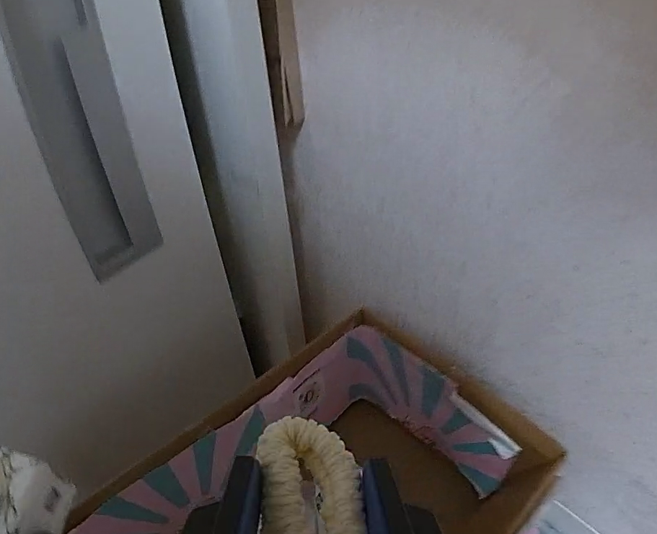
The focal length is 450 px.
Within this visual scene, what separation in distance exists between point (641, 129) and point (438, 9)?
9.7cm

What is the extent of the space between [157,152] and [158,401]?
218 millimetres

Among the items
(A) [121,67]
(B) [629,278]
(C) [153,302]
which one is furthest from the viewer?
(C) [153,302]

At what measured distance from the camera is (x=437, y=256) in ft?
0.816

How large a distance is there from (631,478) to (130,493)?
0.299 metres

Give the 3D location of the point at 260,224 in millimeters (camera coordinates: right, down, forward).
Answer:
(-50, -33, 332)

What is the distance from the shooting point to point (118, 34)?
0.681 ft

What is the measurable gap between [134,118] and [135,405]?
0.238 metres

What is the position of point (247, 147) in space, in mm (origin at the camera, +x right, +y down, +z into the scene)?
(-52, -81, 286)

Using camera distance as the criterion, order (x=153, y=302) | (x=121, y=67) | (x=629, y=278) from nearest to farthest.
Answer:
(x=629, y=278) < (x=121, y=67) < (x=153, y=302)

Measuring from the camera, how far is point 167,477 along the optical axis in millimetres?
240

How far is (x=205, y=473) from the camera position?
26.0 centimetres

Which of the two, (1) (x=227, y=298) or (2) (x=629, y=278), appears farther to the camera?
(1) (x=227, y=298)

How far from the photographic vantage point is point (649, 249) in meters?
0.147

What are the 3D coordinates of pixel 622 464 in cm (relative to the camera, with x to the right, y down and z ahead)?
(16.8, 10.1, 19.3)

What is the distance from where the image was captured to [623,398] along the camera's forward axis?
0.181 metres

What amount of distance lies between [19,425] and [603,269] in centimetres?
39.3

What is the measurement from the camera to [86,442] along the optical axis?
323 millimetres

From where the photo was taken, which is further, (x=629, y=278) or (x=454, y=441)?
(x=454, y=441)

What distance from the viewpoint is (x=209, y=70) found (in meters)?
0.249

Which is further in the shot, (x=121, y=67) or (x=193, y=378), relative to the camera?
(x=193, y=378)

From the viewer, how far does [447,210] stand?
227mm

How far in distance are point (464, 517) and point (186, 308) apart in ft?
0.856
